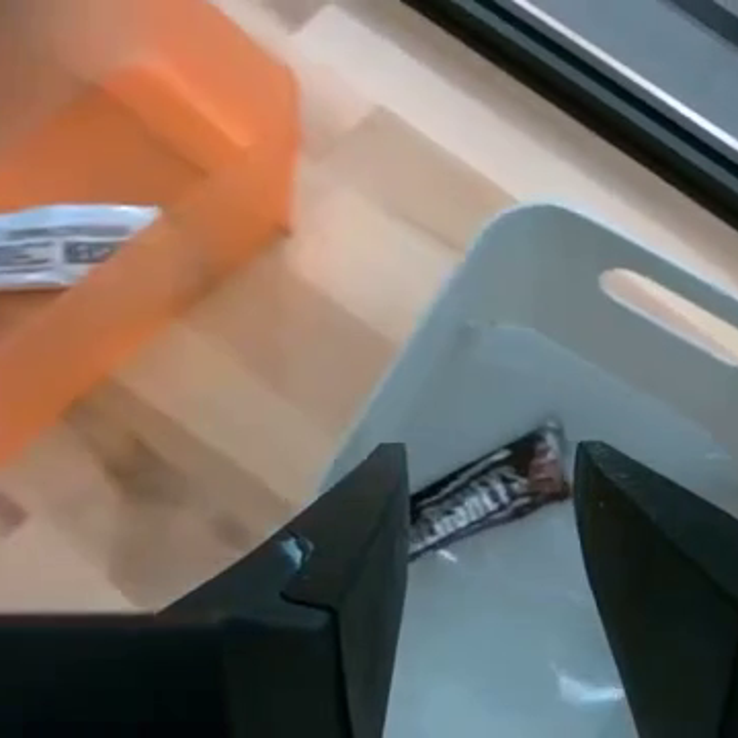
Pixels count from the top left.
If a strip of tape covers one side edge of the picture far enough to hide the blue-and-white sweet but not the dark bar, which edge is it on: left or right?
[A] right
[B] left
B

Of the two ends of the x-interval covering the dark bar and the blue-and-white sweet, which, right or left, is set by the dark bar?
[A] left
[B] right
B

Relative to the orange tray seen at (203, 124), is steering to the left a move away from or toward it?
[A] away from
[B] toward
B

